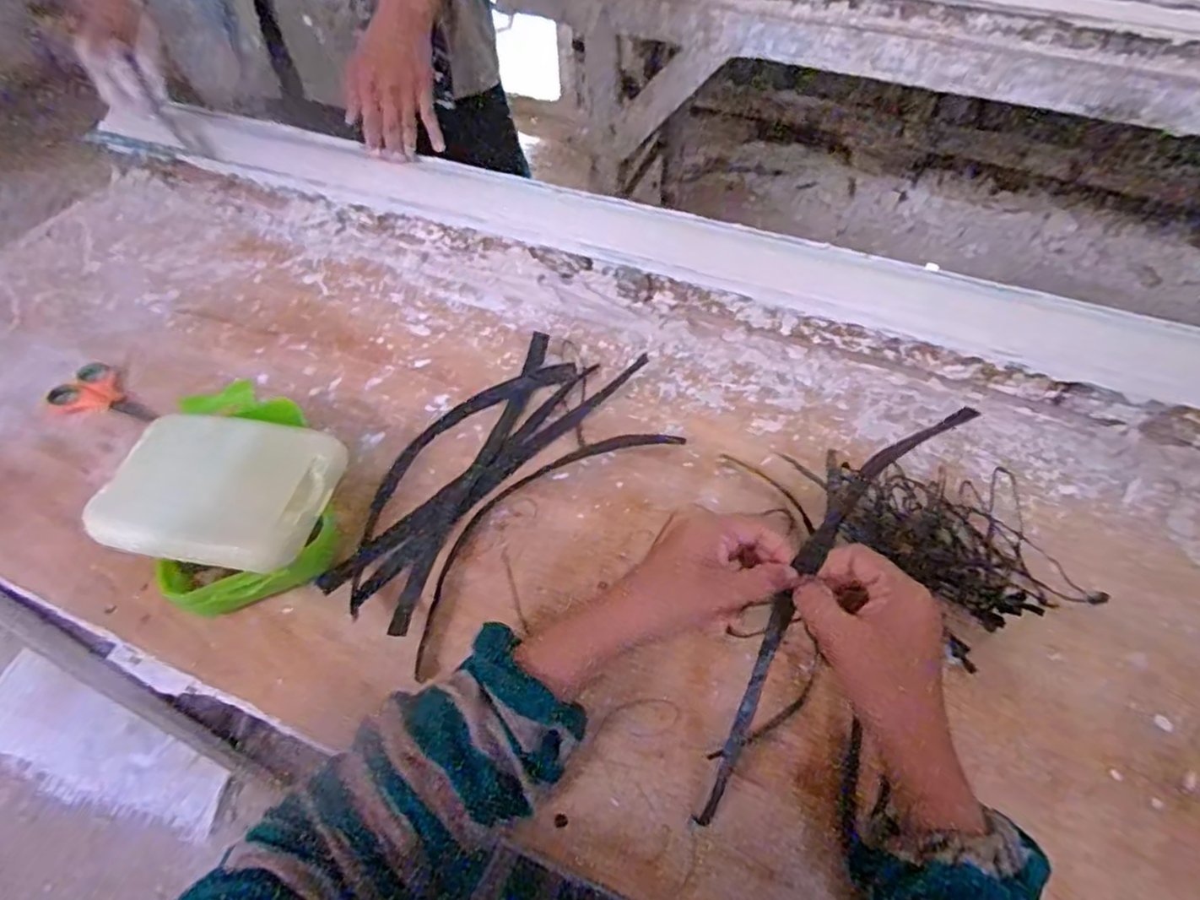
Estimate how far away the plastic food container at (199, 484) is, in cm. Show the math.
Endpoints: (82, 522), (347, 450)
True span ≈ 19.7 cm
Span in pixels = sqrt((347 - 82)^2 + (522 - 450)^2) = 275 px
Focal length ≈ 670 px
Distance = focal length * true span / span in pixels = 670 * 19.7 / 275 = 48.0 cm
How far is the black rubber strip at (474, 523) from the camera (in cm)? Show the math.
Endpoints: (414, 675), (681, 436)
True span ≈ 28.1 cm
Span in pixels = sqrt((681 - 414)^2 + (675 - 436)^2) = 358 px
Distance = focal length * true span / span in pixels = 670 * 28.1 / 358 = 52.6 cm
